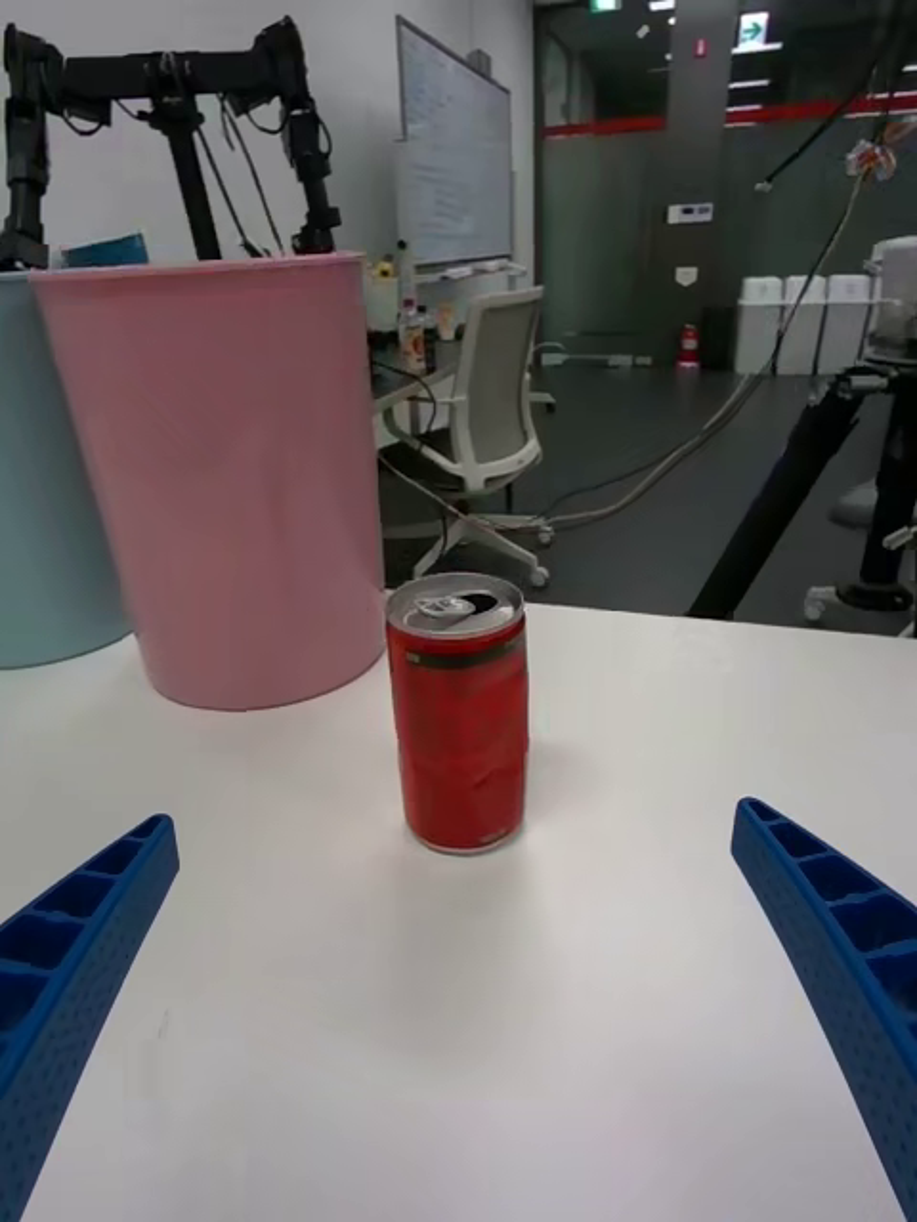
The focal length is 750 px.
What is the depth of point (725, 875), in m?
0.286
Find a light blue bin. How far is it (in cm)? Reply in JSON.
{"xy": [58, 579], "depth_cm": 45.0}
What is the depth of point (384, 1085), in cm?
22.0
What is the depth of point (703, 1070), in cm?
22.0
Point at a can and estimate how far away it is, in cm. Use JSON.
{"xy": [459, 673], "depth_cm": 26.2}
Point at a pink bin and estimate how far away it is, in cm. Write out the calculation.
Position in the image: (230, 455)
Opposite edges: (195, 266), (231, 709)
Size in pixels = √((231 − 195)² + (709 − 266)²) = 444 px
Actual size ≈ 21.9 cm
Distance = focal length × actual size ÷ size in pixels = 750 × 21.9 ÷ 444 = 37.0 cm
